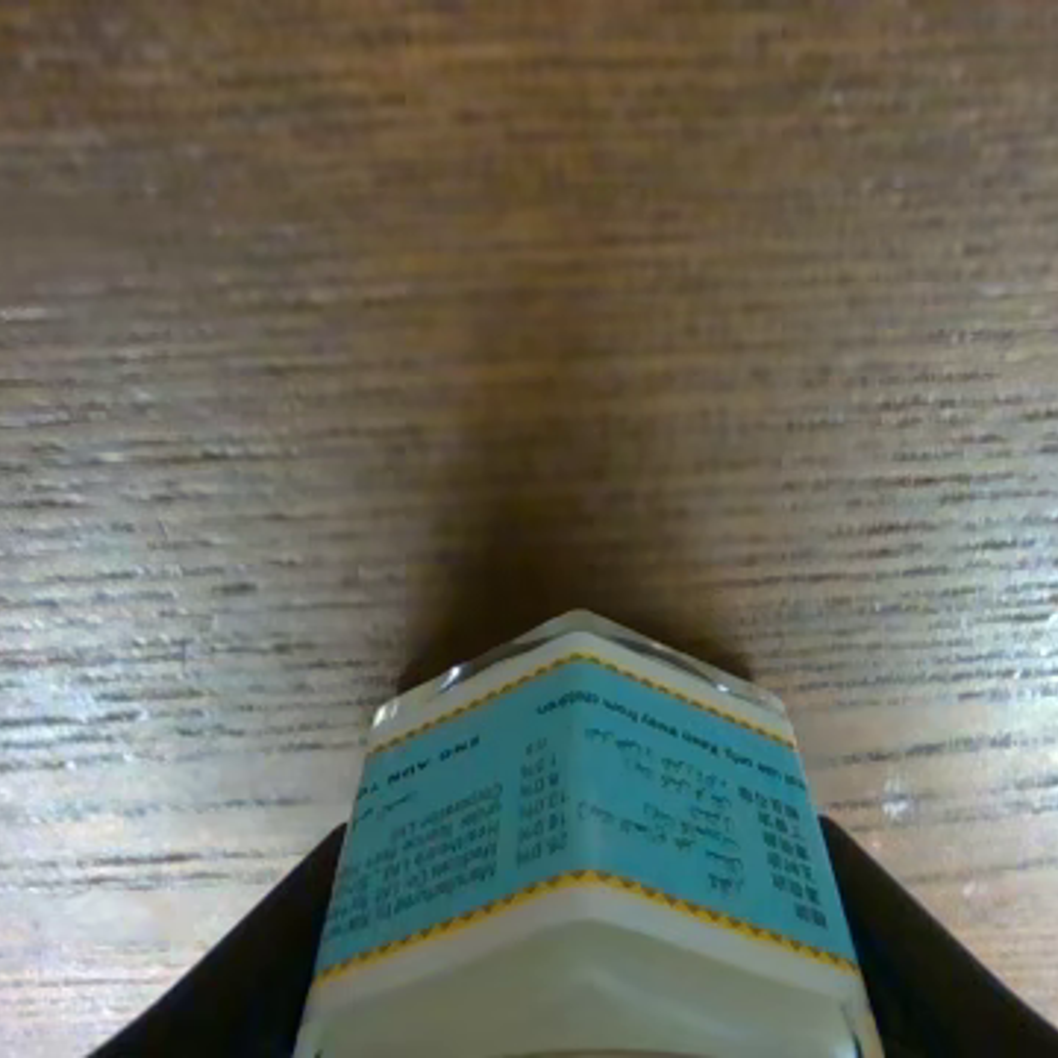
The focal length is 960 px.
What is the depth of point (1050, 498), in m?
0.09
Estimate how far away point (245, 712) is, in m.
0.09
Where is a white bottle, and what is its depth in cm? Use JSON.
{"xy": [589, 906], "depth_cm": 6.1}
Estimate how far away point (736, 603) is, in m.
0.09
